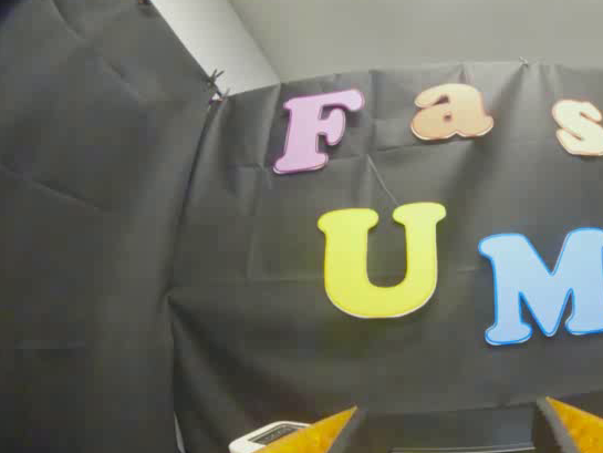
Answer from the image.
The image puts the point at (495, 345) at a depth of 73 centimetres.
Of the point at (595, 430) and the point at (360, 312), the one with the larger depth is the point at (360, 312).
The point at (269, 120) appears at a camera distance of 140 centimetres.
Of the point at (516, 30) and the point at (482, 96), the camera is closer to the point at (482, 96).
The depth of the point at (271, 183) is 122 centimetres.
